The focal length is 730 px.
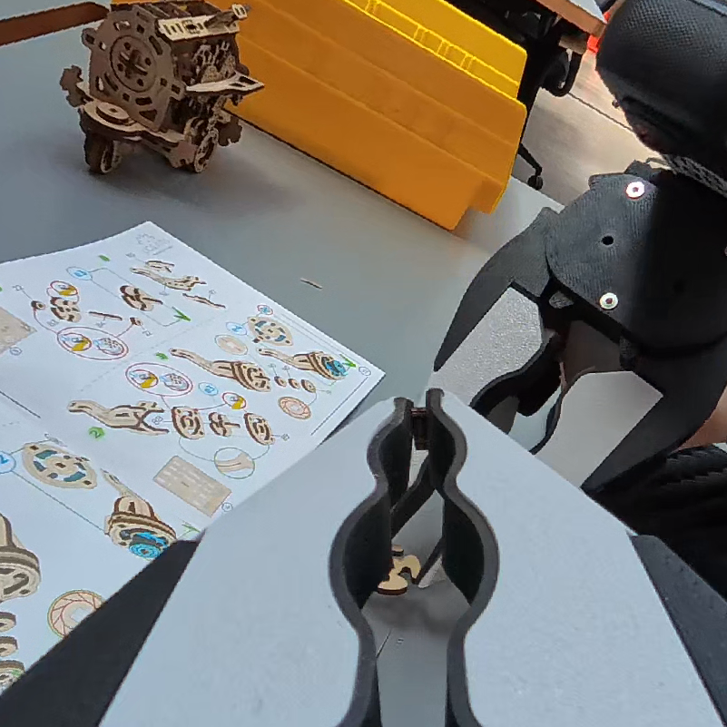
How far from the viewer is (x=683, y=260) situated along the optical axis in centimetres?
24.0

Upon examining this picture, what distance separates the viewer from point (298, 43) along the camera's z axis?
513 millimetres

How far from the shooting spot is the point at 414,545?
0.28 meters

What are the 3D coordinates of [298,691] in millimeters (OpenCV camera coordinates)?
(-6, 34, 72)

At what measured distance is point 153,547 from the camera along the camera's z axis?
220 millimetres

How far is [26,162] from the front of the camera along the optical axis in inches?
15.34

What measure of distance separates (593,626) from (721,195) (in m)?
0.21

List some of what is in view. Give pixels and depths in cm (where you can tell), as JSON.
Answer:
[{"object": "yellow bin", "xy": [337, 67], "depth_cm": 51.5}, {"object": "finished wooden model", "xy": [158, 95], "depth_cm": 39.8}, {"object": "thin wooden peg", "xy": [415, 430]}]

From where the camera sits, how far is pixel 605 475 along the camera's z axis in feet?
0.74

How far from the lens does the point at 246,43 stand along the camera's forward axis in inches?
20.55

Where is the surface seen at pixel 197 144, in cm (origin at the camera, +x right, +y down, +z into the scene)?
(-9.0, -11.7, 44.2)

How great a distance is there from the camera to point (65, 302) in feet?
1.01
